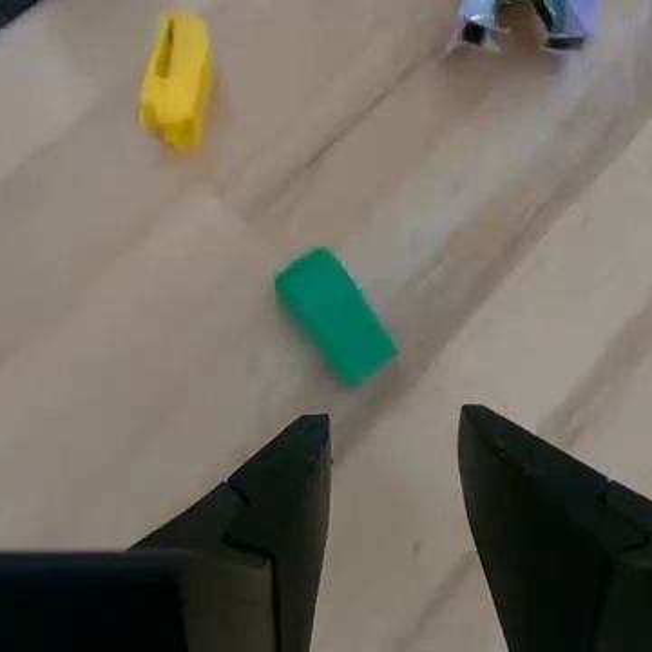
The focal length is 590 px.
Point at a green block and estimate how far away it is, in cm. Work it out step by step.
Location: (319, 296)
Endpoints: (293, 262), (378, 370)
Size in pixels = √((378 − 293)² + (370 − 262)²) = 137 px
Actual size ≈ 3.9 cm
Depth = focal length × actual size / size in pixels = 590 × 3.9 / 137 = 16.8 cm
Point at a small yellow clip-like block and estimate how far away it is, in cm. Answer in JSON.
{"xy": [178, 82], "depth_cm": 17.9}
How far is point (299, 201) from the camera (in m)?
0.194
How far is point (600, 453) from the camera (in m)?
0.177
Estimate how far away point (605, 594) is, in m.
0.058
